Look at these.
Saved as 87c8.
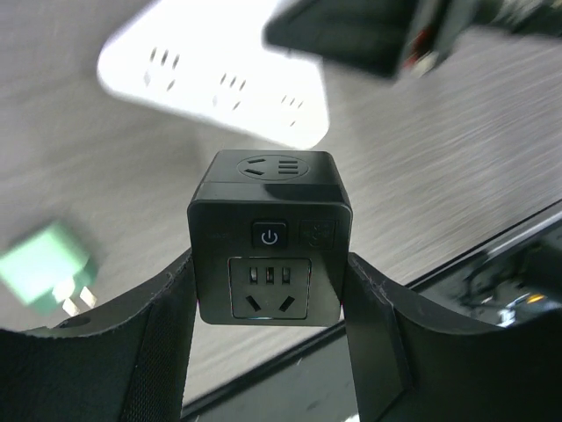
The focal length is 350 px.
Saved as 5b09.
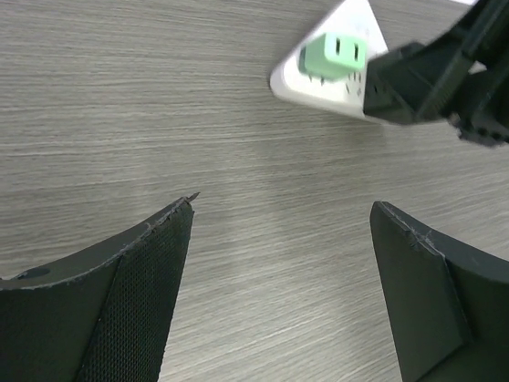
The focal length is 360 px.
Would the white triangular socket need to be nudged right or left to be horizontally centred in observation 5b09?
left
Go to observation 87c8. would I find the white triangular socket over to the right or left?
left
